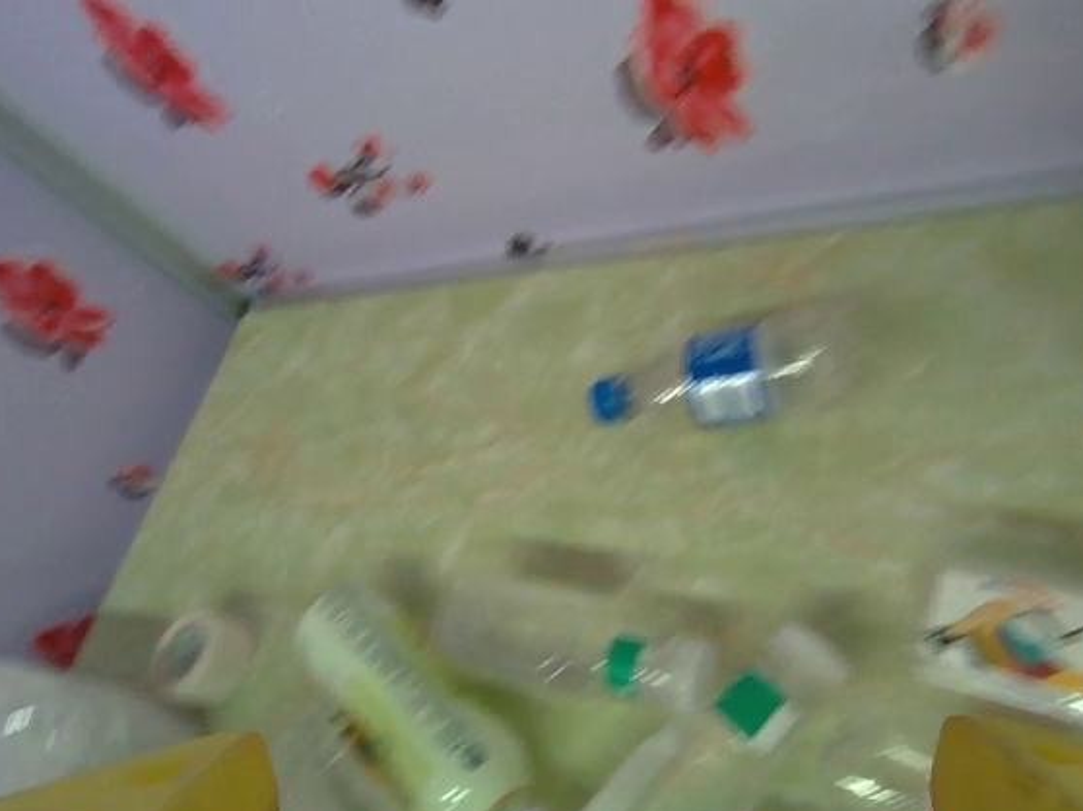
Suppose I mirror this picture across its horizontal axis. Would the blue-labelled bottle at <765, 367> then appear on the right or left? Right.
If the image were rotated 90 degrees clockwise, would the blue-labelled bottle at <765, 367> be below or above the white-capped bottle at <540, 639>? Below.
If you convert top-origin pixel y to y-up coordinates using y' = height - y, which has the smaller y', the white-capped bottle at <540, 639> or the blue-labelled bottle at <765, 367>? The white-capped bottle.
